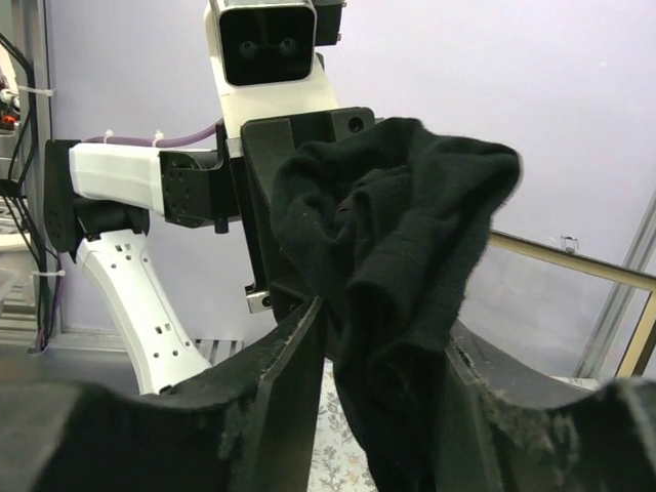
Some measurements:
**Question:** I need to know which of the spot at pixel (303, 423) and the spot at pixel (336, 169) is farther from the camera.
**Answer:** the spot at pixel (336, 169)

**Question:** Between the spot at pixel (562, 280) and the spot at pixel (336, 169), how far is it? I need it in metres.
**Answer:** 0.808 meters

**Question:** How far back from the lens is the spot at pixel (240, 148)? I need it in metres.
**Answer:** 0.209 meters

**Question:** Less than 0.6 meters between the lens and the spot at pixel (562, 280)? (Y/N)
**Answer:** N

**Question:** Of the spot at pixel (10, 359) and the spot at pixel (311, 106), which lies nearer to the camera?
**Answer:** the spot at pixel (311, 106)

